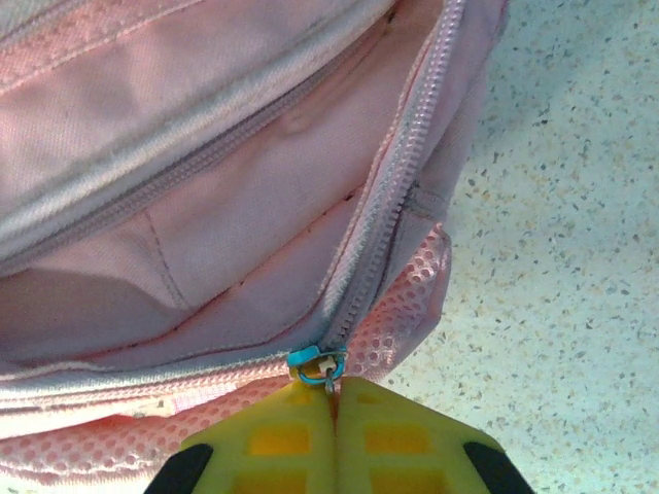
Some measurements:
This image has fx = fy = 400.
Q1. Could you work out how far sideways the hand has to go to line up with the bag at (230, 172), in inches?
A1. 1.5in left.

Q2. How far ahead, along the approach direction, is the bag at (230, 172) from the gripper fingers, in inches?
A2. Around 3.1in.

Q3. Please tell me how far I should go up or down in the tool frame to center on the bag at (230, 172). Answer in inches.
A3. 1.3in up.

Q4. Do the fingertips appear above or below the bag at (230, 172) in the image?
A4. Below.

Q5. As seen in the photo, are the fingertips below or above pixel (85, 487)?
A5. Above.

